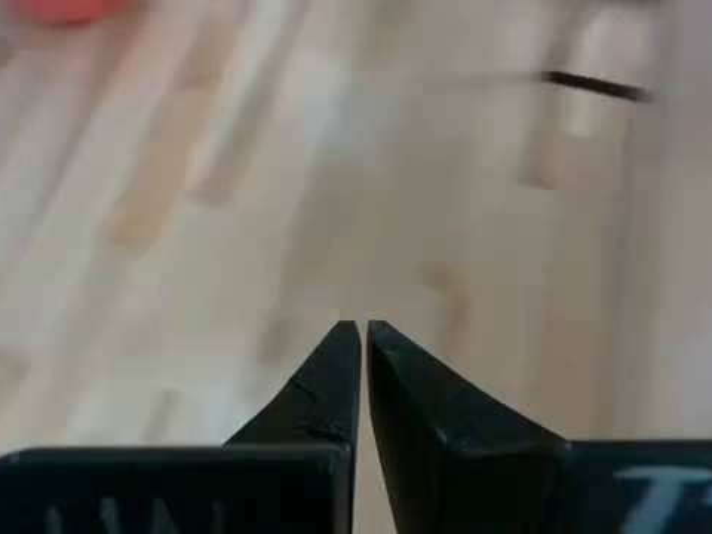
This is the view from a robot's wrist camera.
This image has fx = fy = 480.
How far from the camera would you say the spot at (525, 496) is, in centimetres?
approx. 4.4 cm
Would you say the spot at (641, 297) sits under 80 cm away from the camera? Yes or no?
yes
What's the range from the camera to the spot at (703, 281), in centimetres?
approx. 34.4 cm
